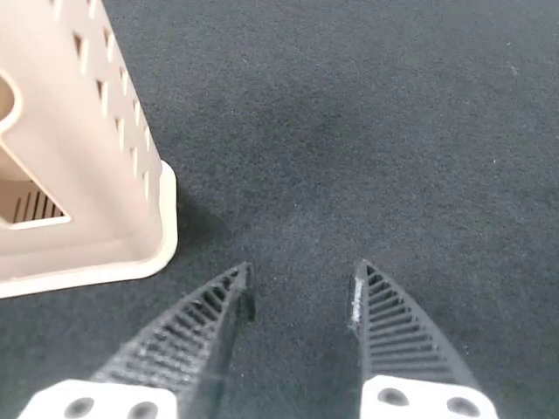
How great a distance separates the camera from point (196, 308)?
4.37 inches

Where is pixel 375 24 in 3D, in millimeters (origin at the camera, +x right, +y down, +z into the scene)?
(67, -120, 266)

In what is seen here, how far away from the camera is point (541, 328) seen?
0.548 feet

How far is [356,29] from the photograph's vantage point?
0.263 meters

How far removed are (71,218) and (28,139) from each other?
4.1 centimetres

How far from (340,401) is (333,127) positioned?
0.138 meters

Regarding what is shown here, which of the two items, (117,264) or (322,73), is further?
(322,73)

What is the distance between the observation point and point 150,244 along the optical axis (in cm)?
16.9

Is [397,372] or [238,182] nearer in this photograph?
[397,372]

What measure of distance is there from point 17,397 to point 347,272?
144 mm

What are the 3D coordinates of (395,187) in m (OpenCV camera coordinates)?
(0.061, -0.009, 0.202)

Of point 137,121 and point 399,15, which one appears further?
point 399,15

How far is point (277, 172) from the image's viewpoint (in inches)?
8.16

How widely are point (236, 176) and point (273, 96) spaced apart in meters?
0.060

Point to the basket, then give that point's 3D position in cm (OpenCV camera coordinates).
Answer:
(83, 140), at (-5.4, -1.8, 11.3)

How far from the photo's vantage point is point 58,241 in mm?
147

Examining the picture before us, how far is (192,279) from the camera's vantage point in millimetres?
179

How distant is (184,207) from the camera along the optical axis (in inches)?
7.77
